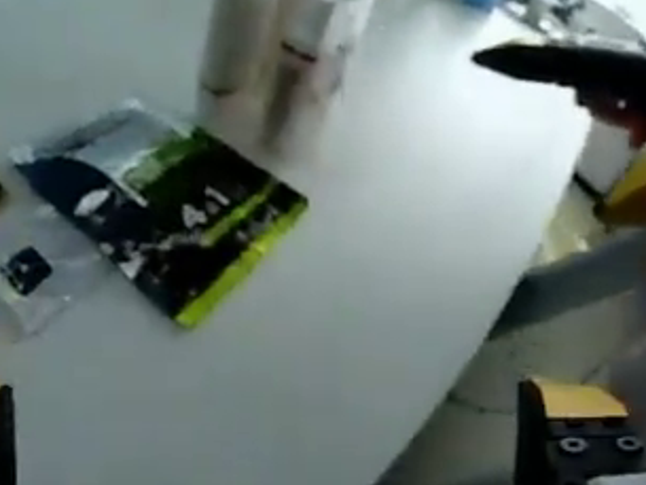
Depth to the spot at (477, 339), please.
a. 1.6 in b. 10.4 in c. 5.6 in d. 3.0 in
b.
What's the z-distance of the spot at (395, 299) from the camera?
a. 10.3 in b. 14.9 in
a.
Checking: how far is the spot at (236, 483) from my camera right now?
a. 3.8 in b. 6.7 in
b.
in the picture how much farther away the spot at (43, 276) is than the spot at (73, 428)
a. 10.2 in b. 1.4 in c. 5.2 in d. 2.7 in
b.
Depth check: is the spot at (246, 394) in front of the spot at (583, 9) from the camera's point of view?
a. Yes b. No
a.
How far is the spot at (583, 9) from the spot at (477, 339)?
a. 27.0 in b. 58.0 in
b.
